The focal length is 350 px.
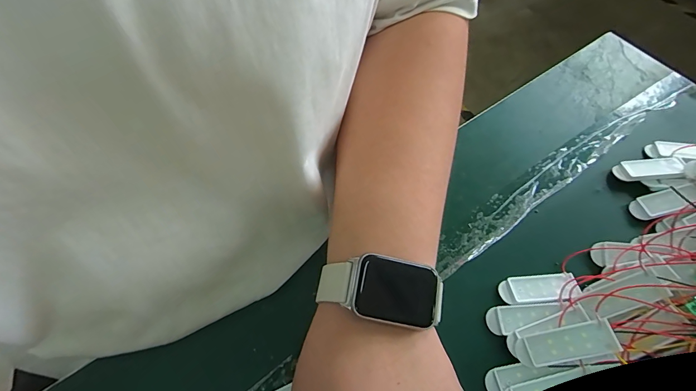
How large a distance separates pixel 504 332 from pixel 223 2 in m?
0.26

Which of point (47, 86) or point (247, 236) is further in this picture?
point (247, 236)

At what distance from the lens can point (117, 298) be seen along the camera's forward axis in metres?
0.21

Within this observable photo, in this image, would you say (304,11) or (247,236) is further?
(247,236)

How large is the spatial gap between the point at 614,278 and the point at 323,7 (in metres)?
0.27

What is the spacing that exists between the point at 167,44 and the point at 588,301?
0.959 feet

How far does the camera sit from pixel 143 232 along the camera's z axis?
0.19 metres

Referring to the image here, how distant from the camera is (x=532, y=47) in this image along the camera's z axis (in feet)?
4.97

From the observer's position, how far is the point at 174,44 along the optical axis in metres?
0.13

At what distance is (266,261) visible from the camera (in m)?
0.24

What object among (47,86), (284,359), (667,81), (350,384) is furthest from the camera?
(667,81)

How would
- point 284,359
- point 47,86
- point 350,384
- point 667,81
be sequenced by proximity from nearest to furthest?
1. point 47,86
2. point 350,384
3. point 284,359
4. point 667,81

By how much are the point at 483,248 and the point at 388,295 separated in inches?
5.50

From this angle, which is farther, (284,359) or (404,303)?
(284,359)

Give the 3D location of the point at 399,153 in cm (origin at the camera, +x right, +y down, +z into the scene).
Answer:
(3.1, -2.5, 21.1)

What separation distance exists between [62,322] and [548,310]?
1.052 feet

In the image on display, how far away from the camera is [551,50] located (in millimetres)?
1521

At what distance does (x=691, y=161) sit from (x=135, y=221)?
43.6 cm

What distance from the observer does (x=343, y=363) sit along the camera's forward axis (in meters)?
0.17

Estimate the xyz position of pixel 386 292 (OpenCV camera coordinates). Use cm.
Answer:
(2.0, 4.9, 18.1)

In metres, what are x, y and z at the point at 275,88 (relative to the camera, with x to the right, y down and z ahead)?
(-0.031, -0.046, 0.152)

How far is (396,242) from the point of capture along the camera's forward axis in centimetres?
19.0

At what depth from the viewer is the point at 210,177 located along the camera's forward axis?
0.19 meters
